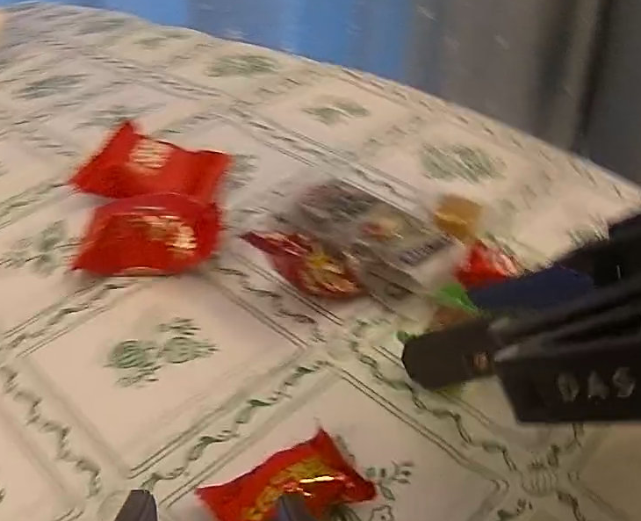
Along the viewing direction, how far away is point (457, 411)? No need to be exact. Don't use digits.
twenty-two centimetres
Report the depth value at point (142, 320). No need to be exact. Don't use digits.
twenty-five centimetres
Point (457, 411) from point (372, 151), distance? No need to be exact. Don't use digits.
eighteen centimetres
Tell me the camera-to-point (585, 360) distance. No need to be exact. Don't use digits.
fourteen centimetres
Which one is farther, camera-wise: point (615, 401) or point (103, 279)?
point (103, 279)
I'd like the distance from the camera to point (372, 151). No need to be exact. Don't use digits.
thirty-six centimetres
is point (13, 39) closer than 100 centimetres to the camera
yes
